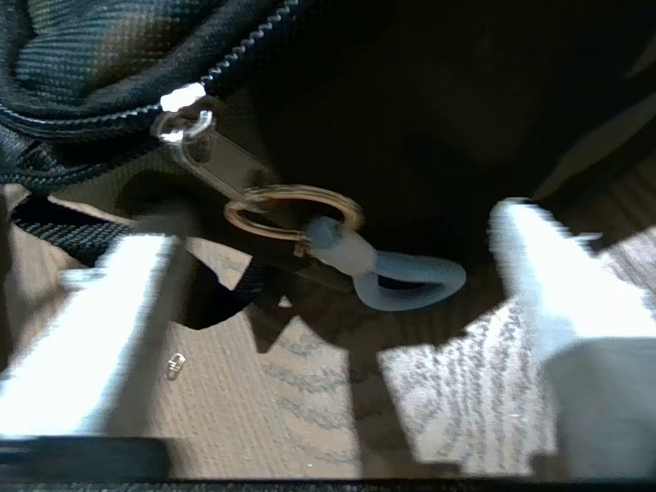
Point (204, 357) lies at roughly 27.0 cm from the camera.
Of the two, point (459, 408) and point (187, 404), the farther is point (187, 404).
The depth at point (342, 308) is 24.1 cm.
